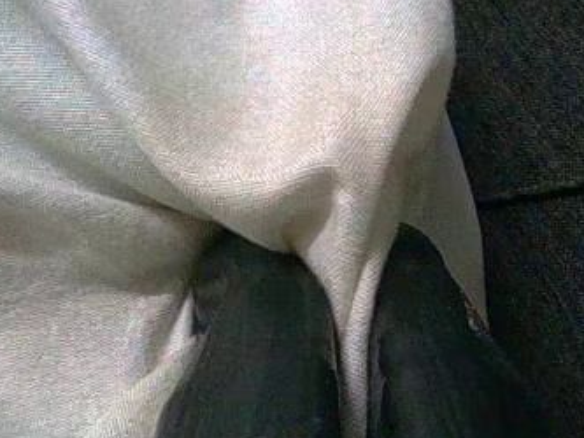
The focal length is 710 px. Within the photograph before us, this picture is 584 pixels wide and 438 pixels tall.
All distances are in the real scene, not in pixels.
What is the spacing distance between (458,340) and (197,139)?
0.035m

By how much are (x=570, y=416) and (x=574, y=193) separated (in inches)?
2.52

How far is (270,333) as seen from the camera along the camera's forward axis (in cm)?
6.7

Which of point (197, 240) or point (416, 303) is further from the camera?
point (197, 240)

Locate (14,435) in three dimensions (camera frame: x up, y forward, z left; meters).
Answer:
(-0.027, 0.086, 0.034)

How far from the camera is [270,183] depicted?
2.97 inches

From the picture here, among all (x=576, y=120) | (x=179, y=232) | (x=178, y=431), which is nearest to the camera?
(x=178, y=431)

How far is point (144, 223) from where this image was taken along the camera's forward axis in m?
0.086

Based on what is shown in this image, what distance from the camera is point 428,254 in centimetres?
7.3

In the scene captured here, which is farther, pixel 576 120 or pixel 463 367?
pixel 576 120

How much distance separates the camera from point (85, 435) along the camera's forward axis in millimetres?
82

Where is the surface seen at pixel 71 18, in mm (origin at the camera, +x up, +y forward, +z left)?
(20, 71, 22)

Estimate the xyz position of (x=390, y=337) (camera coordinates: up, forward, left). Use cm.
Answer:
(-1.1, 6.7, -0.9)

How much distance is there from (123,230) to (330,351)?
0.106 feet

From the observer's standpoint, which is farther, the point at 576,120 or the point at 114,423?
the point at 576,120

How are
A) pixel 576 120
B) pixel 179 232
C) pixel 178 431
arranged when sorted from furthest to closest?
pixel 576 120 > pixel 179 232 > pixel 178 431

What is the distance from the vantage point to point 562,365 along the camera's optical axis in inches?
8.26

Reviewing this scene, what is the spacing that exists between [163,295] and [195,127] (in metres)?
0.025

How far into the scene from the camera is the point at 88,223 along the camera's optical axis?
85 mm

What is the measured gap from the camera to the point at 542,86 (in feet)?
0.737

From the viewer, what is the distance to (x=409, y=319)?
0.067 metres

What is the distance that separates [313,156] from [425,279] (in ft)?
0.055

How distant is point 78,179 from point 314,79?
0.098ft
